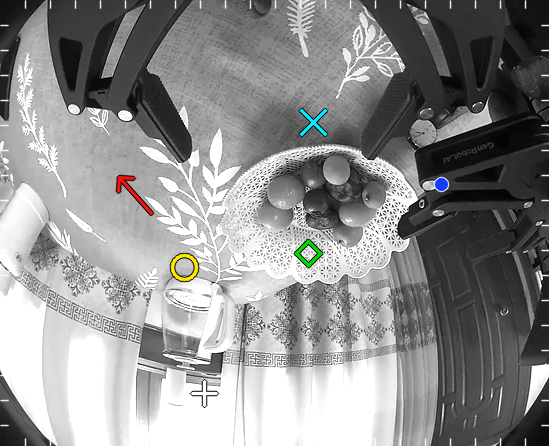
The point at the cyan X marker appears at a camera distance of 17.8 cm.
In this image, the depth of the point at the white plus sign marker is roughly 57.9 cm.
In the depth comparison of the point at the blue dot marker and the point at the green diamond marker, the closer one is the point at the blue dot marker.
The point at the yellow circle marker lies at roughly 39.3 cm from the camera.
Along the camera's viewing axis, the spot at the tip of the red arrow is 22.3 cm out.
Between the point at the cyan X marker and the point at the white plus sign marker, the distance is 91.8 cm.
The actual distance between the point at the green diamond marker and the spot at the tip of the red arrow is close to 28.9 cm.
